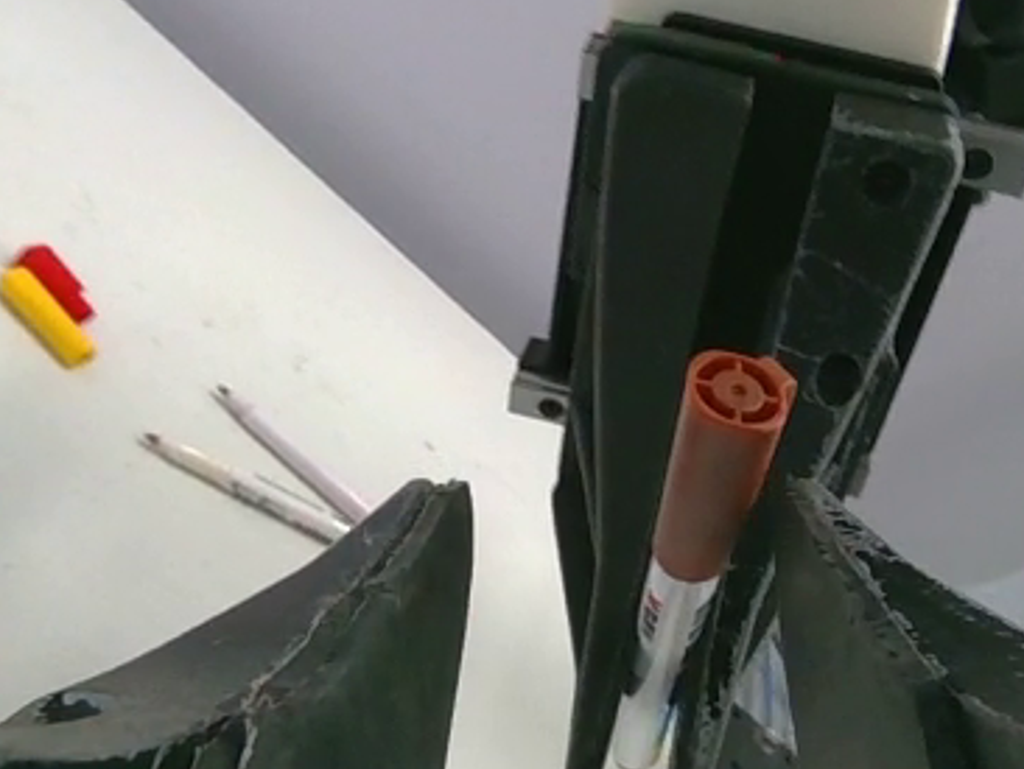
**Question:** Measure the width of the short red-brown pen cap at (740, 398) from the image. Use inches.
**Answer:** 0.5

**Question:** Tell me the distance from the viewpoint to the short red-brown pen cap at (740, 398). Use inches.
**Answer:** 5.3

